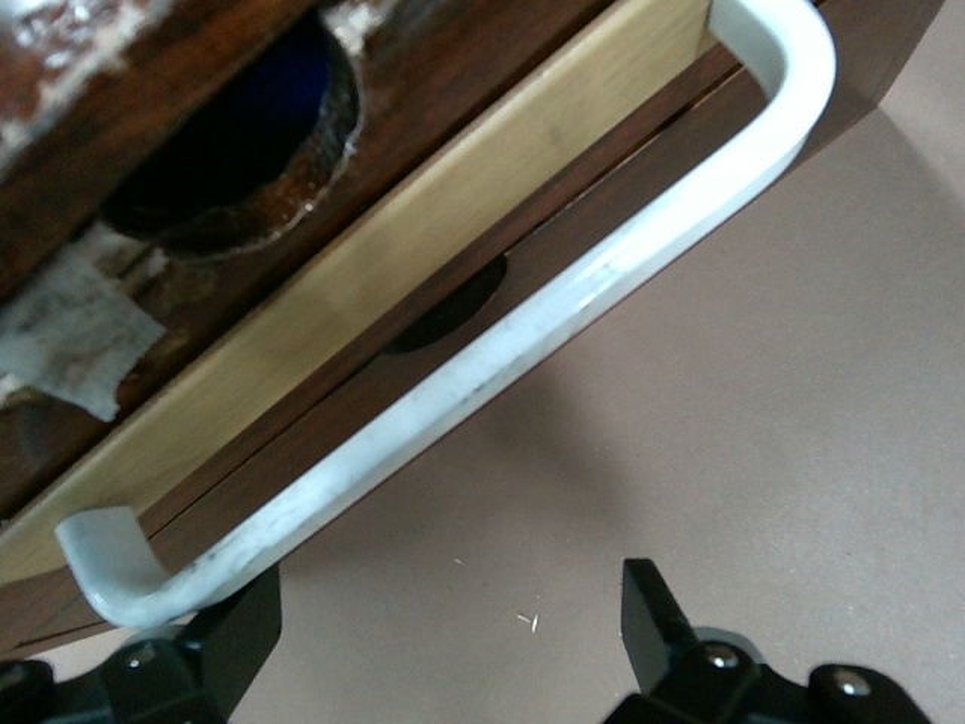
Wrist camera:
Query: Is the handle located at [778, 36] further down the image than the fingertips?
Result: No.
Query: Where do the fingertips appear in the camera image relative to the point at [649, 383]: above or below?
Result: Below.
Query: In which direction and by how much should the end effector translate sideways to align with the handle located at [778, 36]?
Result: 56 mm to the right.
